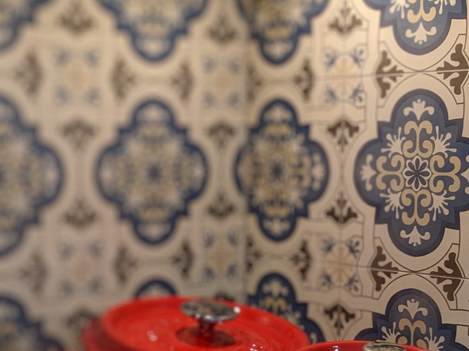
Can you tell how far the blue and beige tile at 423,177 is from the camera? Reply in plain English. From the lens, the blue and beige tile at 423,177 is about 1.120 metres away.
